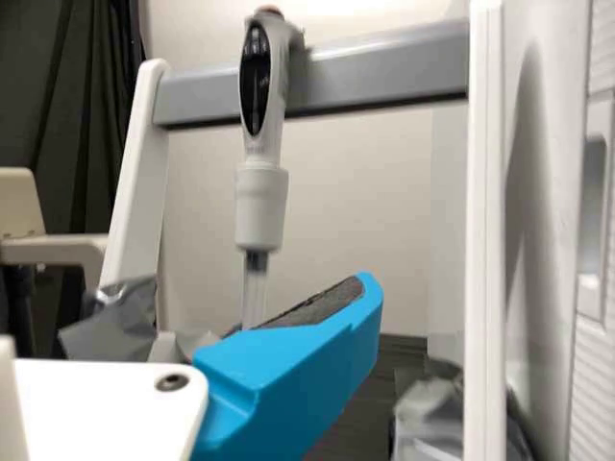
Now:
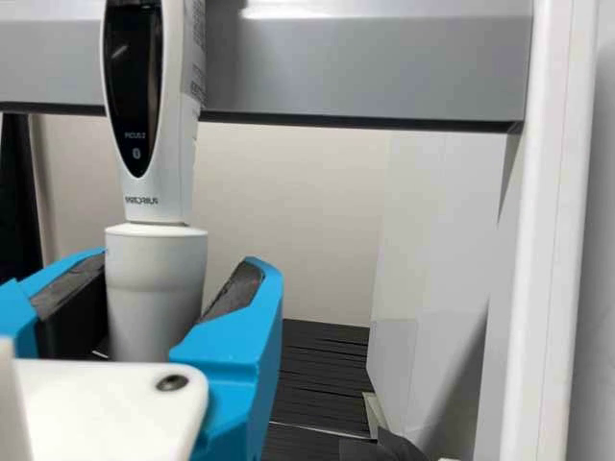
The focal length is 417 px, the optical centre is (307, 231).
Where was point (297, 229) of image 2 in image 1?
[364, 258]
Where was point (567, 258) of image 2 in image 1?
[491, 157]
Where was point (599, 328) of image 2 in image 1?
[538, 215]
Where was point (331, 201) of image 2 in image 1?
[394, 232]
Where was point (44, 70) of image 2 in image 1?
[203, 102]
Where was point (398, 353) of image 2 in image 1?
[443, 319]
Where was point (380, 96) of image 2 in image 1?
[386, 89]
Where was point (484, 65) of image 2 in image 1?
[443, 65]
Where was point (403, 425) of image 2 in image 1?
hidden
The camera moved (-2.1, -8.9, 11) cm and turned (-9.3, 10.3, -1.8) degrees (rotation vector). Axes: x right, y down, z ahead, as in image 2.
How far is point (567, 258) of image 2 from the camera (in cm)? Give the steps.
Match in image 1: (491, 157)
Lens distortion: small
With the camera's turn undone = (491, 157) rotated by (9.3, -10.3, 1.8) degrees = (416, 96)
Disparity in y = 96 - 258 = -162 px
Pixels from centre = 96 - 231 = -135 px
Depth = (focal length * move down - pixels from centre * move ahead) / disparity = (417 * (-8.9) - (-135) * 11) / (-162) = (-3711.3 - (-1485)) / (-162) = -2226.3 / (-162) = 13.7 cm
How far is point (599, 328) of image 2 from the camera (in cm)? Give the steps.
Match in image 1: (538, 215)
Lens distortion: small
With the camera's turn undone = (538, 215) rotated by (9.3, -10.3, 1.8) degrees = (452, 156)
Disparity in y = 156 - 328 = -172 px
Pixels from centre = 156 - 231 = -75 px
Depth = (focal length * move down - pixels from centre * move ahead) / disparity = (417 * (-8.9) - (-75) * 11) / (-172) = (-3711.3 - (-825)) / (-172) = -2886.3 / (-172) = 16.8 cm
